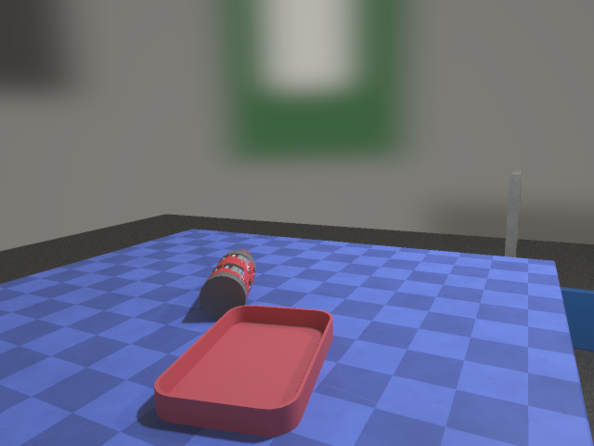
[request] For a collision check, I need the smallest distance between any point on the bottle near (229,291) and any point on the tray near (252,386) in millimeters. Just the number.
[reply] 9
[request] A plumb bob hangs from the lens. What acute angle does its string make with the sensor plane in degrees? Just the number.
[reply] 11
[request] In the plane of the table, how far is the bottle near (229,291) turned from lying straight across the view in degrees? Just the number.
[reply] 89
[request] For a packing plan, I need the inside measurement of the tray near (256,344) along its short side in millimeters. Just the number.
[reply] 109
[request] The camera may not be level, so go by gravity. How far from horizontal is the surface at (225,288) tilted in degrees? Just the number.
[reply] 90
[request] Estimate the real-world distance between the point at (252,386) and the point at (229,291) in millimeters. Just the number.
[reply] 153
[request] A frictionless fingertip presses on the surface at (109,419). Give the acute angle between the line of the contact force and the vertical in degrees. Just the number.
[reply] 0
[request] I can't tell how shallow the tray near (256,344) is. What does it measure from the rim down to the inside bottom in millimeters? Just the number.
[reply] 18
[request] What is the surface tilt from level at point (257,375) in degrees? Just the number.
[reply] 0
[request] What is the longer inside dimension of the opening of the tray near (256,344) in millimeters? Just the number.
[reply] 176
